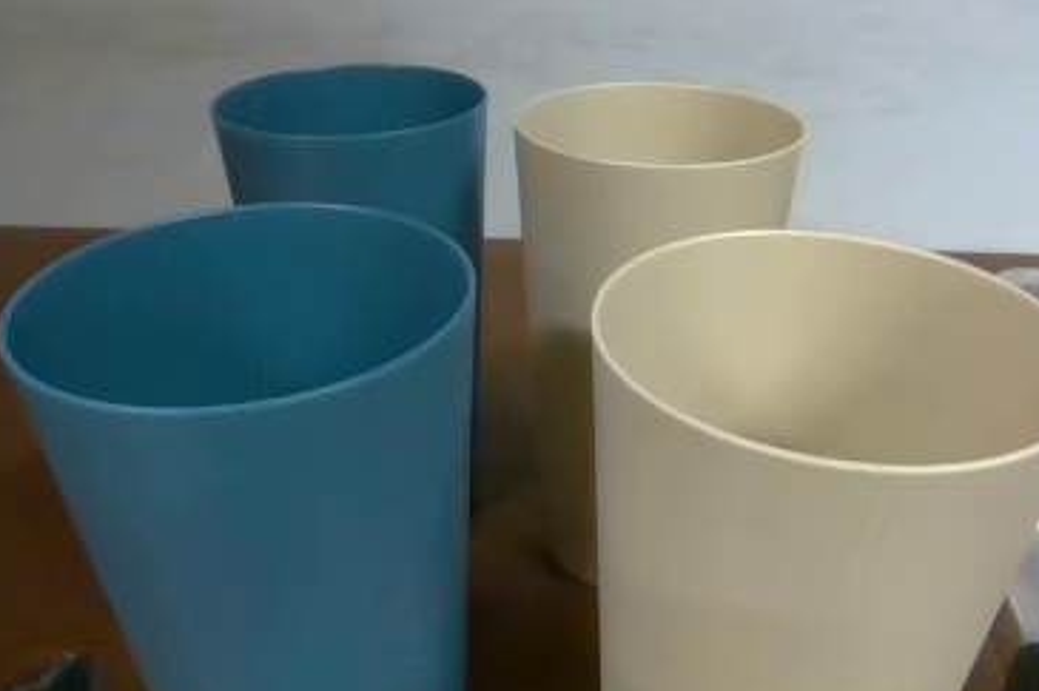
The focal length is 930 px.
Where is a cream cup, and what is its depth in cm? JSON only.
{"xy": [826, 555], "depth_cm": 14.0}
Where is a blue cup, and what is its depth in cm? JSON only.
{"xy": [260, 527], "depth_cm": 16.1}
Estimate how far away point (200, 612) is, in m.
0.17
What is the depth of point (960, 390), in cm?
19.3
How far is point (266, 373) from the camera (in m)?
0.24
